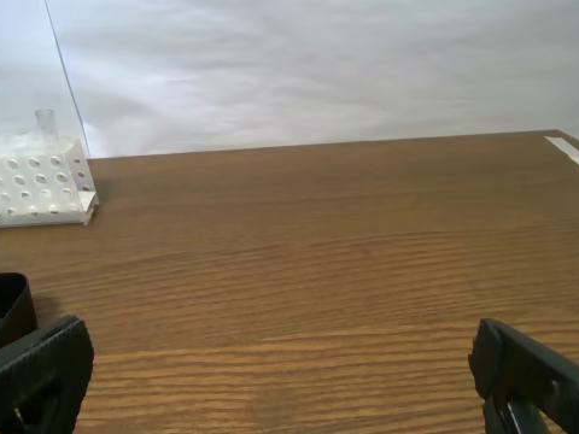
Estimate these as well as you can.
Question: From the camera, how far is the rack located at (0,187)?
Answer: Around 41.8cm

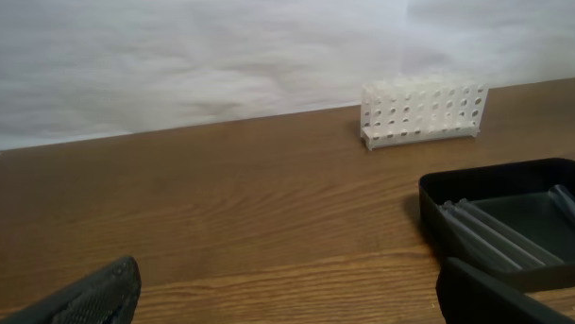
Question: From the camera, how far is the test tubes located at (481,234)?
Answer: Around 30.8cm

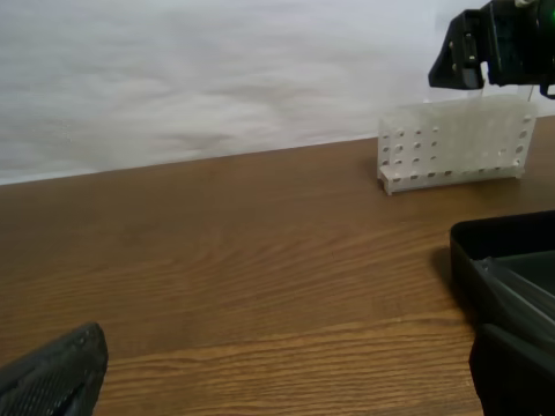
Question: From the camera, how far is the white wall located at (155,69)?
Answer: Around 56.1cm

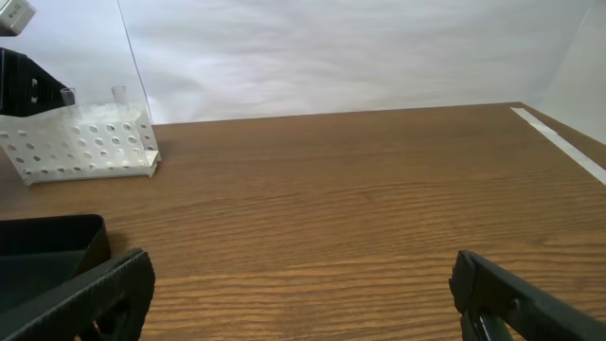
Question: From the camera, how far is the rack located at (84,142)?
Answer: Around 41.9cm

